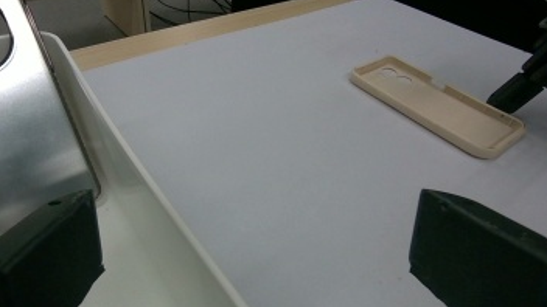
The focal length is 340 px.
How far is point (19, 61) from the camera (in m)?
0.22
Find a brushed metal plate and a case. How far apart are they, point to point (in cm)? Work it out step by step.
Brushed metal plate: at (6, 140), depth ≈ 21.9 cm
Case: at (434, 104), depth ≈ 36.6 cm
Gap across the image ≈ 37.4 cm
Depth gap = 36.6 - 21.9 = 14.7 cm
Total distance = √(gap across the image² + depth gap²) = √(37.4² + 14.7²) = 40.2 cm
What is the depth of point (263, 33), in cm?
46.5
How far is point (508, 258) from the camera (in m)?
0.06
